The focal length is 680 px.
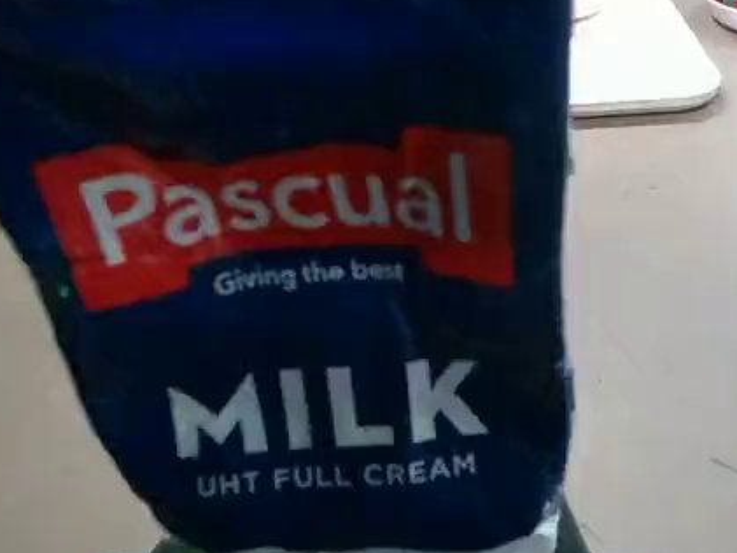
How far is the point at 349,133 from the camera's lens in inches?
2.85

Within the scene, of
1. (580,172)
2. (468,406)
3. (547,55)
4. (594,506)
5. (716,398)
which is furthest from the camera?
(580,172)

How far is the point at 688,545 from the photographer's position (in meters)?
0.206

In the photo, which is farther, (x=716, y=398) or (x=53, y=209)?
(x=716, y=398)

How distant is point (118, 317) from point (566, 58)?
5.9 centimetres

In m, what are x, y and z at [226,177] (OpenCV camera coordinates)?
(-0.015, -0.011, 0.076)

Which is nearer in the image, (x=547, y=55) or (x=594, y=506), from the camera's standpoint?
(x=547, y=55)

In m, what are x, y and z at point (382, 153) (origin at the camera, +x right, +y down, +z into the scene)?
(0.002, -0.013, 0.073)

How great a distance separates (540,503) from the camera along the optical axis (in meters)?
0.094

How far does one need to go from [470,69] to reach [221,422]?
0.177ft

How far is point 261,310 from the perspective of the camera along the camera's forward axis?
0.272 ft

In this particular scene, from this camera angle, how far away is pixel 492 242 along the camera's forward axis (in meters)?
0.076

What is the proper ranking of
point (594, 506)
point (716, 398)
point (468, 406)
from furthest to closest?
point (716, 398) → point (594, 506) → point (468, 406)

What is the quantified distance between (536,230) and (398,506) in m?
0.043

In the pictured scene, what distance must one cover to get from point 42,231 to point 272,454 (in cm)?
3.9

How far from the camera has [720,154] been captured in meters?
0.390

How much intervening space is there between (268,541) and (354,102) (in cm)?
6.4

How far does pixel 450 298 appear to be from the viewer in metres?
0.080

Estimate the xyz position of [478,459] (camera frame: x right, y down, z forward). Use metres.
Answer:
(0.015, 0.024, 0.090)

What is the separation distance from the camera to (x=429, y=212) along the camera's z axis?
0.076 meters

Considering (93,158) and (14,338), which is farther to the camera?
(14,338)

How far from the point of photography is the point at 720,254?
0.316m

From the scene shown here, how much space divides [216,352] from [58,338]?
0.83 inches
